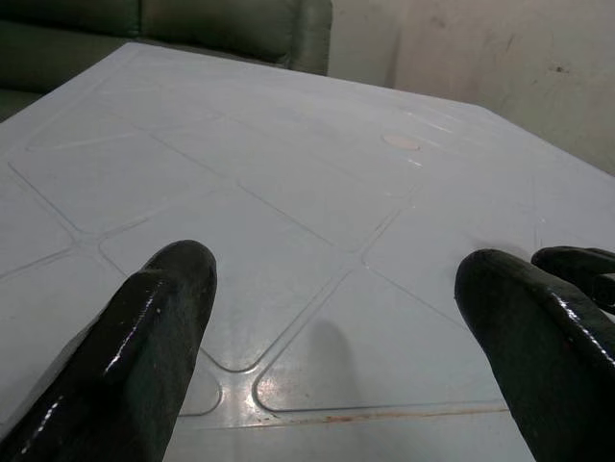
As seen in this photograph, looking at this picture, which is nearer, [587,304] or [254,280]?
[587,304]

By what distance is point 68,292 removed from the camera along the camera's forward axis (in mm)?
163

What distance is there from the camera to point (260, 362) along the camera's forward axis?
15.2 centimetres

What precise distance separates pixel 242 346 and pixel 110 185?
0.507 feet

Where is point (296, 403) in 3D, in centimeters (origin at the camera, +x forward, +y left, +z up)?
(13.9, 0.5, -6.2)

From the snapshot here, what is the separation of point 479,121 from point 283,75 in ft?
1.21

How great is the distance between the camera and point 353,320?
18.3 cm

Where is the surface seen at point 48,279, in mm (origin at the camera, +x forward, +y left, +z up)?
(167, 113, -22)

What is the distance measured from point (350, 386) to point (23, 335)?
0.12m

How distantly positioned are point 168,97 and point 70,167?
22.4 cm

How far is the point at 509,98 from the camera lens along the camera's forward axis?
3.585 feet

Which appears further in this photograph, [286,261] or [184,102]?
[184,102]

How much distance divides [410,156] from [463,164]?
0.218ft

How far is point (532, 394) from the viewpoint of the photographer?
73mm

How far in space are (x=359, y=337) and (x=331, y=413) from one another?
0.139 feet

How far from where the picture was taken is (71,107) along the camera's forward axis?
14.20 inches

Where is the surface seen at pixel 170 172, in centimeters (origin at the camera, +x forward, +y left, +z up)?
(28.0, 10.1, 4.1)

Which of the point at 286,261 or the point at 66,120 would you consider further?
the point at 66,120

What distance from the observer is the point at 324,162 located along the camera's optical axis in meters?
0.37

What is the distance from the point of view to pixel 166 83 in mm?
507

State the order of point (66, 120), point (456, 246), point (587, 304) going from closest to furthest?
point (587, 304)
point (456, 246)
point (66, 120)

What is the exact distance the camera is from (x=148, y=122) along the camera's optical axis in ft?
1.20

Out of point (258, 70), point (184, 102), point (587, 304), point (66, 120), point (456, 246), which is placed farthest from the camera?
point (258, 70)
